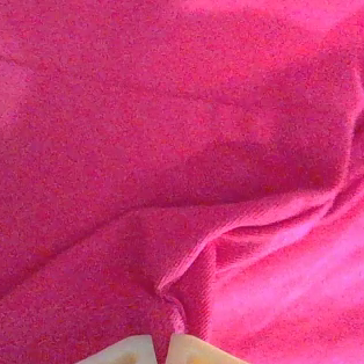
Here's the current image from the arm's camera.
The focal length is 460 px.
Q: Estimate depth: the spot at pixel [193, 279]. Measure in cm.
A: Around 10.8 cm.
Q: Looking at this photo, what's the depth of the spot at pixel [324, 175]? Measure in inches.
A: Around 4.6 in.
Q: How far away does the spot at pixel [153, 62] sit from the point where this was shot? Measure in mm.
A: Around 104 mm.
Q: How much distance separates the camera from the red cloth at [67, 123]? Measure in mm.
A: Around 102 mm.
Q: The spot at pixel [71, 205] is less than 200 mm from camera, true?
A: Yes.
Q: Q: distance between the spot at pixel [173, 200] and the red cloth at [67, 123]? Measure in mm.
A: Around 31 mm.
